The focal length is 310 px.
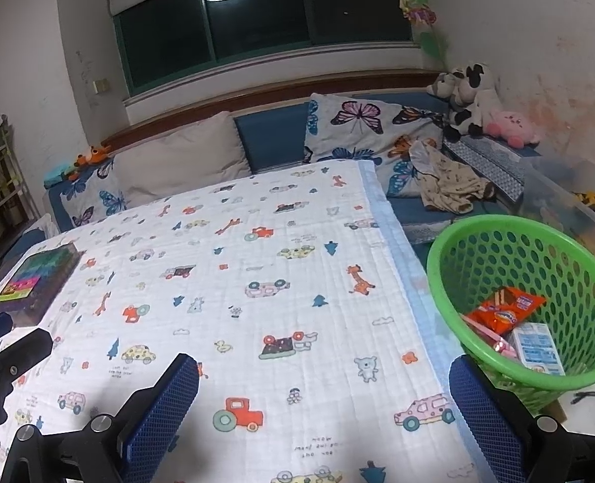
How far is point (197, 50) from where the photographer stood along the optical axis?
1.805 metres

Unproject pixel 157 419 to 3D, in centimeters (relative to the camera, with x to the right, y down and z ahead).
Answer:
(-4.1, 4.9, 7.1)

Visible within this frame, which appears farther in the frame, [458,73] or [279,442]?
[458,73]

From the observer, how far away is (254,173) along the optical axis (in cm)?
139.8

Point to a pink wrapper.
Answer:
(499, 345)

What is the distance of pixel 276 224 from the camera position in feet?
1.576

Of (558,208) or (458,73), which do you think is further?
(458,73)

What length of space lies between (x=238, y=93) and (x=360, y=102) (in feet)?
2.622

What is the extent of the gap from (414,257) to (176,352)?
0.954ft

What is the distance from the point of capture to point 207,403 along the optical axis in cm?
24.1

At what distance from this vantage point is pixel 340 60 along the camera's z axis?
1.771 meters

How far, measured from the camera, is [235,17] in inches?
67.18

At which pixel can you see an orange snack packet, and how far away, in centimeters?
(506, 310), 34.3 centimeters

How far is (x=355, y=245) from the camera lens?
39.4 centimetres

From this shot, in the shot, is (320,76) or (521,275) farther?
(320,76)

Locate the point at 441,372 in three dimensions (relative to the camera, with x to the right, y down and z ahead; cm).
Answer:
(11.8, 10.7, 22.1)

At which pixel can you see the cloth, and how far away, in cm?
[271, 297], 34.5 cm

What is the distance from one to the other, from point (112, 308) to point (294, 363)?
0.956 ft

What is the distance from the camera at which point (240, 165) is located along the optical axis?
1291mm

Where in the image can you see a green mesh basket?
[532,247]

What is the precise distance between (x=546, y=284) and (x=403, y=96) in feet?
3.866
